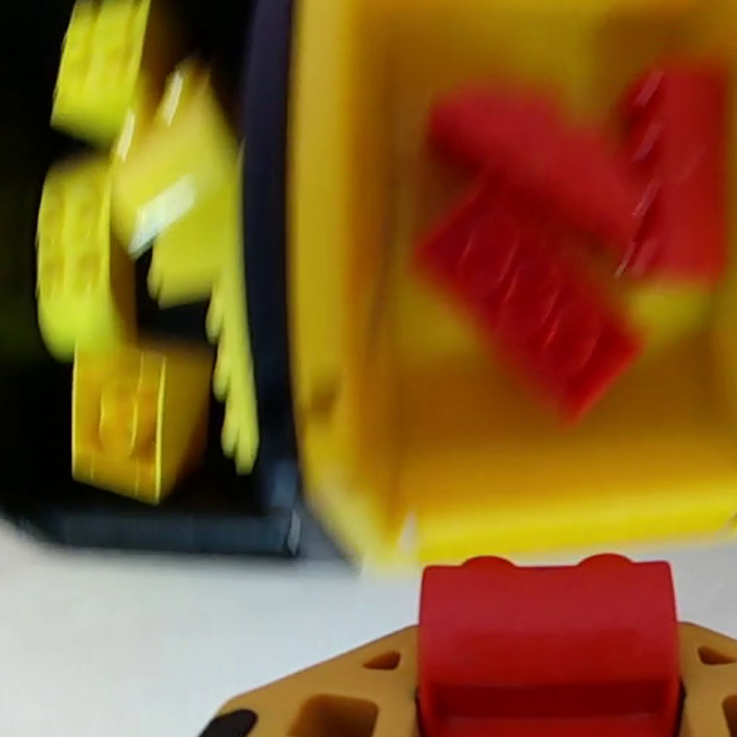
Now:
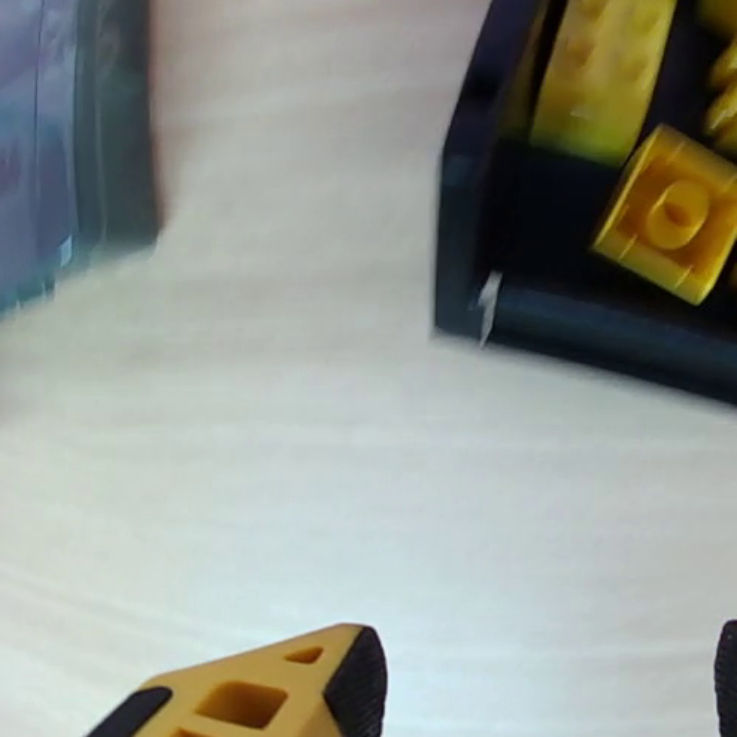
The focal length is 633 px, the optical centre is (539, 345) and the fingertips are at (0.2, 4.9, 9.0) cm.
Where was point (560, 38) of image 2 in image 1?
[40, 259]
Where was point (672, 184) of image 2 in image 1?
[101, 393]
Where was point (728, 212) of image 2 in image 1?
[152, 398]
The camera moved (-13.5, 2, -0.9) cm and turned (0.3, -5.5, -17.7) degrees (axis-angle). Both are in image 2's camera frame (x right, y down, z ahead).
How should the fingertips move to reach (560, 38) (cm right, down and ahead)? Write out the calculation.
Same point in image 1: (40, 259)
Lens distortion: too large to triangulate
Depth by eye ≈ 17.0 cm
Right of the camera ≈ 0.6 cm
Down from the camera ≈ -9.1 cm
From the fingertips = (right, down, depth) − fingertips = (0.6, -9.1, 17.0) − (0.2, 4.9, 9.0) = (0.4, -14.0, 8.0) cm
If I closed now, would that point be between the fingertips? no
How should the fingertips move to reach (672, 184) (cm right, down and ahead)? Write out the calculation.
Same point in image 1: (101, 393)
Lens distortion: too large to triangulate
Depth by eye ≈ 15.7 cm
Right of the camera ≈ 3.4 cm
Down from the camera ≈ -4.2 cm
From the fingertips = (right, down, depth) − fingertips = (3.4, -4.2, 15.7) − (0.2, 4.9, 9.0) = (3.2, -9.1, 6.7) cm
If I closed now, would that point be between the fingertips? no
